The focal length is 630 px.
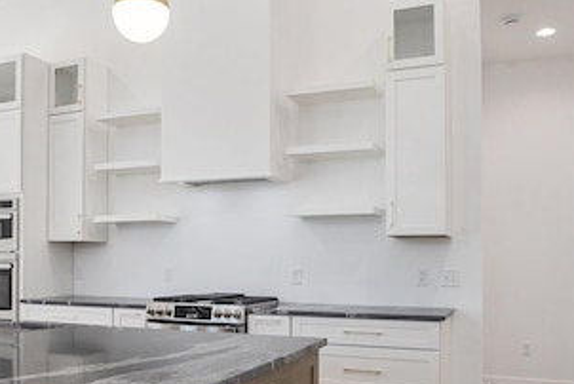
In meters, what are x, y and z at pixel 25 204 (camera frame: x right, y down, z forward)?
(-2.00, 0.10, 4.69)

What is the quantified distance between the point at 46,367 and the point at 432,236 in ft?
9.53

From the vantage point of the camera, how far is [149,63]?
16.5ft

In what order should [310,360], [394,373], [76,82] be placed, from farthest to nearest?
1. [76,82]
2. [394,373]
3. [310,360]

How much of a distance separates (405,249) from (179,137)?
5.57 ft

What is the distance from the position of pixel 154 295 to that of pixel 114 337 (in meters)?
2.59

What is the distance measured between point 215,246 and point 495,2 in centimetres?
250

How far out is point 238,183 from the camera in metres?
4.59

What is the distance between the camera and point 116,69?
16.8ft

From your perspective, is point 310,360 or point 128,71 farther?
point 128,71

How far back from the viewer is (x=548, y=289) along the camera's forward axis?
5.44m

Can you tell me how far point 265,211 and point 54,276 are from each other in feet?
6.01

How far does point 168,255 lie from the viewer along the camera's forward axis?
4799 millimetres

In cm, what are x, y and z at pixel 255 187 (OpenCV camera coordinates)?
(-24, -2, 457)

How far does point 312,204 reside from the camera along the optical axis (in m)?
4.38

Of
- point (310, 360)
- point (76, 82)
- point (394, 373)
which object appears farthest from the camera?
point (76, 82)

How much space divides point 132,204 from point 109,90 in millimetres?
942

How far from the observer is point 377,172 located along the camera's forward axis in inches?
168

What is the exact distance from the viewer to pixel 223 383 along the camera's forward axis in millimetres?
1476

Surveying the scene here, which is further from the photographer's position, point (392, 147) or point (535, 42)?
point (535, 42)

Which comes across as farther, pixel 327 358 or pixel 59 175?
pixel 59 175

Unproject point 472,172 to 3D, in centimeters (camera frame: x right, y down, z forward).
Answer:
(115, -11, 410)

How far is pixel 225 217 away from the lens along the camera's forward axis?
464 cm
